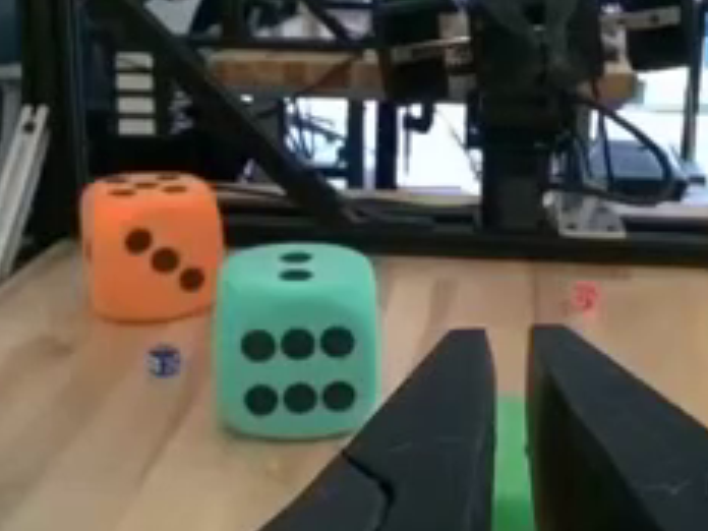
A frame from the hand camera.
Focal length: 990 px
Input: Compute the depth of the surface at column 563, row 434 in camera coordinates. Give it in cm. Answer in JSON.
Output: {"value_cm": 8.9}
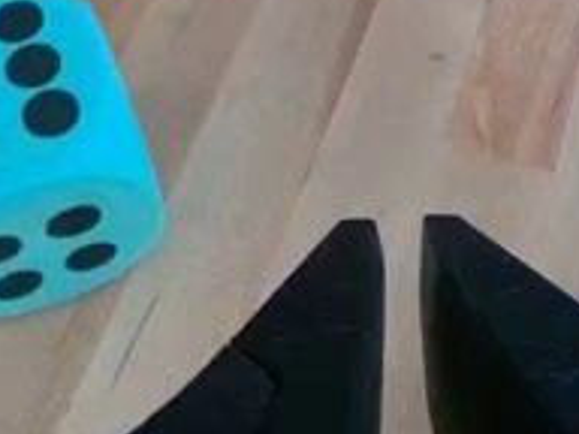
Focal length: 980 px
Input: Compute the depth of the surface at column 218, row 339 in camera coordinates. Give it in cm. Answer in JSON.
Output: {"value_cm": 34.3}
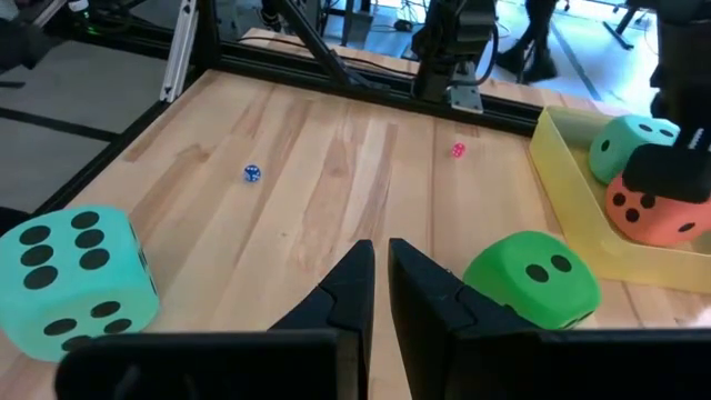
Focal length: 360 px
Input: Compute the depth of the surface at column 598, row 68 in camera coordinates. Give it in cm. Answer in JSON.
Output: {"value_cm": 309.5}
